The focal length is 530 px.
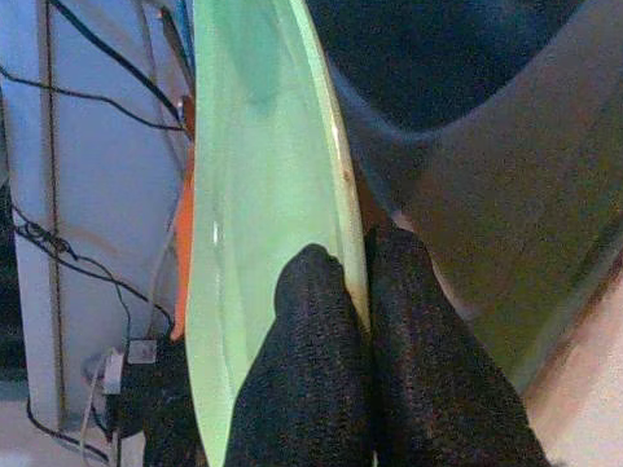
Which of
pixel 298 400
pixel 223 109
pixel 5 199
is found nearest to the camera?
pixel 298 400

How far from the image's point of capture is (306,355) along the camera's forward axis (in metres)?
0.068

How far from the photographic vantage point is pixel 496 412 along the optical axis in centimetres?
6.2

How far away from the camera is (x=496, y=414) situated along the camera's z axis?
0.061m

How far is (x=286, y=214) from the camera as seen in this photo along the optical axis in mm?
178

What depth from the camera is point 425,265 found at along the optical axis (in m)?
0.081

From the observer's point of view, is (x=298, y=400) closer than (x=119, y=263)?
Yes

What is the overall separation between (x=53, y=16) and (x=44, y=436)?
0.621m

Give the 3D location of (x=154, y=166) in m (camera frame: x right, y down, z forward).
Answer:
(-0.174, -0.074, 0.579)

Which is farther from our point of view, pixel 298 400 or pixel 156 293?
pixel 156 293

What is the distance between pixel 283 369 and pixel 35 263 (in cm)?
63.3

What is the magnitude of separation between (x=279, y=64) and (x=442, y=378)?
5.02 inches

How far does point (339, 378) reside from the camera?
65 mm

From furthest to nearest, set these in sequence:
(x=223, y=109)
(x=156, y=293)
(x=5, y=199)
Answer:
1. (x=156, y=293)
2. (x=5, y=199)
3. (x=223, y=109)

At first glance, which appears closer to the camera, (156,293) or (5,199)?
(5,199)

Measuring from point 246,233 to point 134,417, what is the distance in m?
0.537

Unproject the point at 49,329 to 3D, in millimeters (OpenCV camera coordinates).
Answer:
(-346, 127, 690)

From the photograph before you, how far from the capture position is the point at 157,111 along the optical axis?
538mm

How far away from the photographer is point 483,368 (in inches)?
2.60

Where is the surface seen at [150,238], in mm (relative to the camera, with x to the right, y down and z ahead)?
(-197, 7, 643)

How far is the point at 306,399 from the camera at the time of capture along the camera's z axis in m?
0.063

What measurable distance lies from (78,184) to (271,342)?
57.6cm
